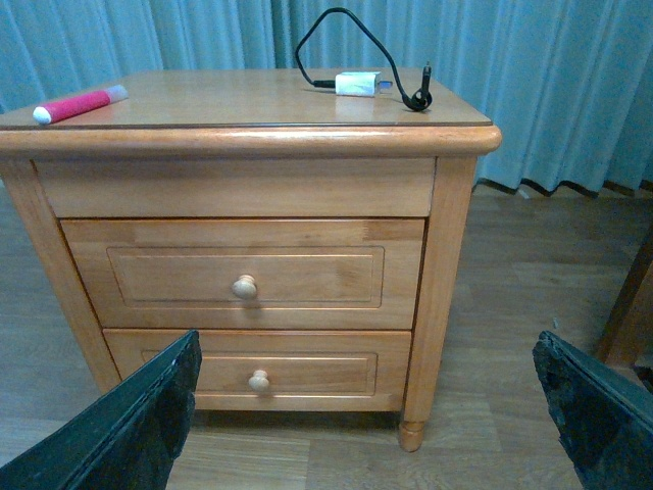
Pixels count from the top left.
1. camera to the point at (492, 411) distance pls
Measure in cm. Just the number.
67.0
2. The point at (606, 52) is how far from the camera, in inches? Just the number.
44.9
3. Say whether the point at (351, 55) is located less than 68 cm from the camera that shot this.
no
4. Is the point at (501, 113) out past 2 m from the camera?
no
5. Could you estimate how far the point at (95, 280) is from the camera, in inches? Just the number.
17.5
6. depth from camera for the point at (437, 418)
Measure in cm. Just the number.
66.2
